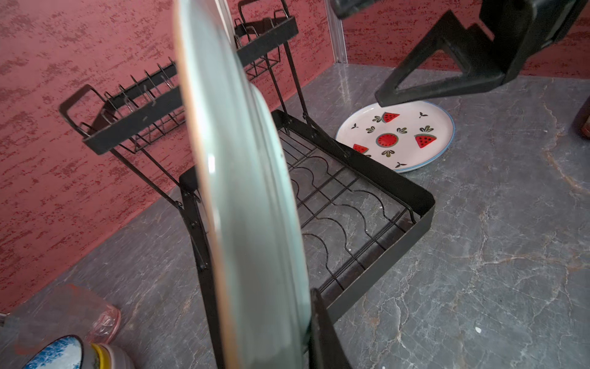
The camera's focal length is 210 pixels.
Query: How far away from the viewer does the spot at pixel x=61, y=319 sit? Roughly is fine. Tell me briefly.
Result: About 33 cm from the camera.
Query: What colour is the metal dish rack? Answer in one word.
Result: Black
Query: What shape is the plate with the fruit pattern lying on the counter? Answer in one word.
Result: Round
Query: The spot at pixel x=100, y=254 or the watermelon plate @ x=412, y=140, which one's closer? Answer in a sentence.
Result: The watermelon plate @ x=412, y=140 is closer to the camera.
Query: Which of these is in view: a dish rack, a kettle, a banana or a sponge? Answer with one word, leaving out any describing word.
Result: Rack
